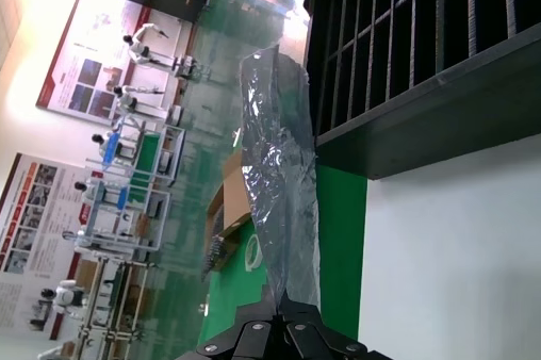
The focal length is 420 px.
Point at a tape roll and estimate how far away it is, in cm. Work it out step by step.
Position in the image: (250, 264)
Edge pixels: (253, 234), (253, 268)
Size in the image = 268 − 234 = 34 px
Actual size ≈ 8.9 cm
Depth = focal length × actual size ÷ size in the image = 420 × 8.9 ÷ 34 = 109.9 cm
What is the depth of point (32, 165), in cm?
700.7
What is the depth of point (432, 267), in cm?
50.7
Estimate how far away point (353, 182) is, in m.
0.996
